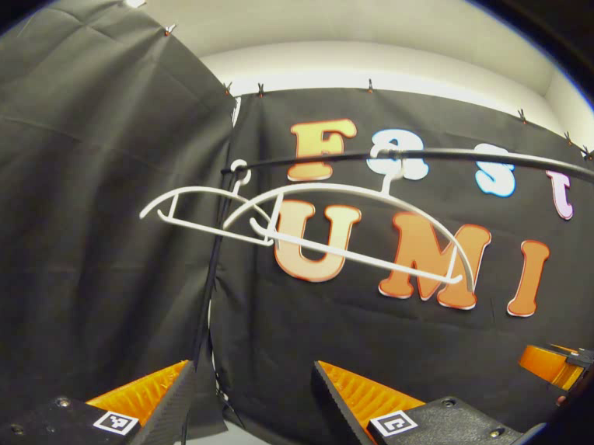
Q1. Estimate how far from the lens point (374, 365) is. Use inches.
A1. Approx. 27.5 inches

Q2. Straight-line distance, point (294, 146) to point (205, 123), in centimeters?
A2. Approx. 37.6 centimeters

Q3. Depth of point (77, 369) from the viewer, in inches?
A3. Approx. 13.5 inches

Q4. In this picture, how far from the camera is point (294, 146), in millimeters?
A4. Approx. 950 millimeters

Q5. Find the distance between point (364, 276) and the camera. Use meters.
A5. Approx. 0.782 meters

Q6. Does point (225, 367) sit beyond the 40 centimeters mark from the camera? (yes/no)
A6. Yes

